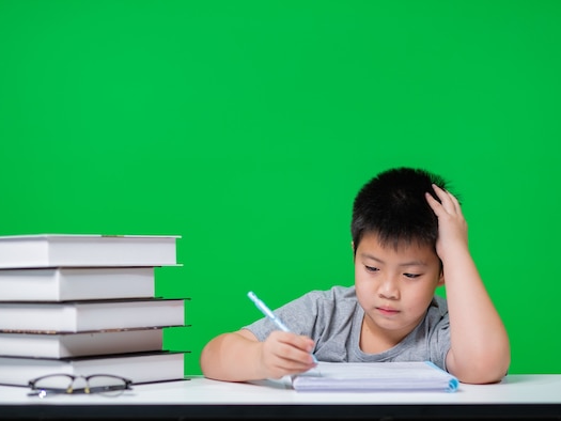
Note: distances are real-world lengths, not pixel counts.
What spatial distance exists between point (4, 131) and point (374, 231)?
1443 mm

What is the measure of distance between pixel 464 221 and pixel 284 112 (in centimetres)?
116

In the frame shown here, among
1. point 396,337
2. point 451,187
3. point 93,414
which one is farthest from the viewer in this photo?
point 451,187

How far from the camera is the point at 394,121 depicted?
2791mm

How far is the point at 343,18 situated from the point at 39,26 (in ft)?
2.98

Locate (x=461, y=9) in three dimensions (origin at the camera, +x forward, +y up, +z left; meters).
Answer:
(2.81, 0.60, -0.54)

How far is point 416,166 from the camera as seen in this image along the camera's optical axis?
278cm

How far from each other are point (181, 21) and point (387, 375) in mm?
1640

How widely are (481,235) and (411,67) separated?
540 mm

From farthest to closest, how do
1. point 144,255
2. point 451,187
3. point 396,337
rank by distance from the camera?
point 451,187 > point 396,337 > point 144,255

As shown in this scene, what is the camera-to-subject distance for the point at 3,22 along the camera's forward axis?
2817 mm

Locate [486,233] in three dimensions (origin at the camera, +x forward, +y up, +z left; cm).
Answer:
(277, -7, -61)

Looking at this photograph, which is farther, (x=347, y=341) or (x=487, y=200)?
(x=487, y=200)

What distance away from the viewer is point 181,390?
148cm

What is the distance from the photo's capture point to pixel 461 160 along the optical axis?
278cm

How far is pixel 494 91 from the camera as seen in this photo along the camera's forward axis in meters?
2.79

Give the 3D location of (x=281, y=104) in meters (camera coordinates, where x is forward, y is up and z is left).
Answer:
(2.80, 0.32, 0.00)

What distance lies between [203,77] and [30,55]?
520 millimetres

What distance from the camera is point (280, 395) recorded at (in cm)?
139

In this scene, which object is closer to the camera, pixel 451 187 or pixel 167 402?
pixel 167 402

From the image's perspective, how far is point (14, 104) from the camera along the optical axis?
2.80 m

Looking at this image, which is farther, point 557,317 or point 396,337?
point 557,317

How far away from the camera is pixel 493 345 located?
1.63m
